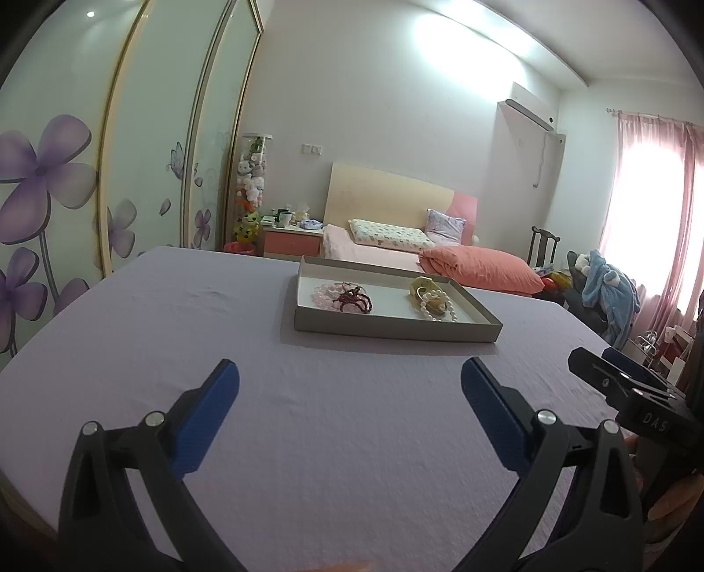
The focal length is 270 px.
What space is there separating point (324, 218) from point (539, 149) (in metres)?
2.70

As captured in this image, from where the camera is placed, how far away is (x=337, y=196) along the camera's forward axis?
7.335ft

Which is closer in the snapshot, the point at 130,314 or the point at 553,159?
the point at 130,314

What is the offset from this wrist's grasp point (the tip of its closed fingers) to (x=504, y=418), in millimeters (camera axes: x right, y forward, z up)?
(51, -60, -8)

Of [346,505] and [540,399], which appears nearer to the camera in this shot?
[346,505]

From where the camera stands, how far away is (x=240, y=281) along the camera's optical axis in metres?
0.44

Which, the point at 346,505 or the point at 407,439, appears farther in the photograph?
the point at 407,439

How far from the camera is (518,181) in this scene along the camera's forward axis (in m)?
2.48

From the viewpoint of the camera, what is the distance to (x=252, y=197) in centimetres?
199.6

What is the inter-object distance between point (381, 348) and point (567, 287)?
242.5 centimetres

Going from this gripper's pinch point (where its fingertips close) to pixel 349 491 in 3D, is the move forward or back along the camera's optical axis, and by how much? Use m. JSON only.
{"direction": "forward", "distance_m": 0.028}

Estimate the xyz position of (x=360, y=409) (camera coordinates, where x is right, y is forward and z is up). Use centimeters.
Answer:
(0.9, 24.1, -11.7)

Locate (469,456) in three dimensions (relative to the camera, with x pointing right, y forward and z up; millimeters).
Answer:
(109, 196, -157)

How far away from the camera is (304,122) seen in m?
1.99

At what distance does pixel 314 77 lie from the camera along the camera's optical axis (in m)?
1.82

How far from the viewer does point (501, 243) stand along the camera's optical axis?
8.978 feet

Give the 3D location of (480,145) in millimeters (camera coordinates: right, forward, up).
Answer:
(1328, 2267, 1454)

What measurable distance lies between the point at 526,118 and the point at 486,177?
1.03 meters

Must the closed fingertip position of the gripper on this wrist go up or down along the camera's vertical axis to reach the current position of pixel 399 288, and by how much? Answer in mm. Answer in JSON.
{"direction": "up", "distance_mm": 33}

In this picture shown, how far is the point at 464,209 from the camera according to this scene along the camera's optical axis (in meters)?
2.44

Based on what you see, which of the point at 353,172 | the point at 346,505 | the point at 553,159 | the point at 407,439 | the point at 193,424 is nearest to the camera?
the point at 193,424

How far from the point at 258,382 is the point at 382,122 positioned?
244.2 cm

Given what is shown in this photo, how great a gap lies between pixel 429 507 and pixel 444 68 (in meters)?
3.02

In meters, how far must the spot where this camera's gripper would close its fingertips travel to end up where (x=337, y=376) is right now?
0.16

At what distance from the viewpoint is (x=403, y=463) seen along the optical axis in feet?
0.62

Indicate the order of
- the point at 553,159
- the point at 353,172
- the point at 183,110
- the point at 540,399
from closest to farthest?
the point at 540,399 → the point at 183,110 → the point at 353,172 → the point at 553,159

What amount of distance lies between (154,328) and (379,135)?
238.0cm
